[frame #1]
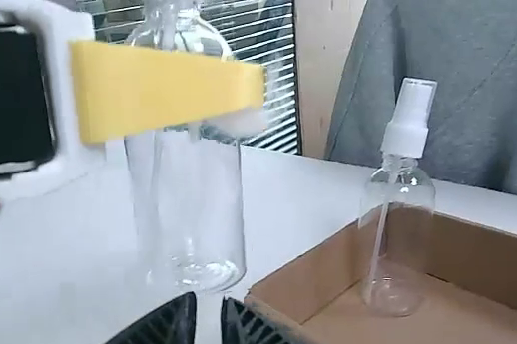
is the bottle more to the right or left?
right
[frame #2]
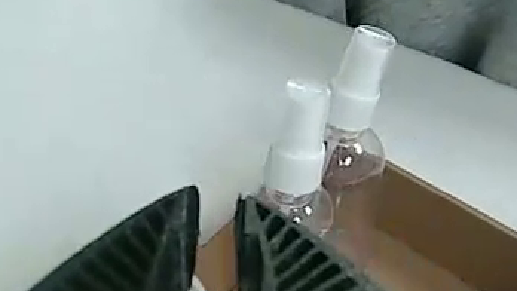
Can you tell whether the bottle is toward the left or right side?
right
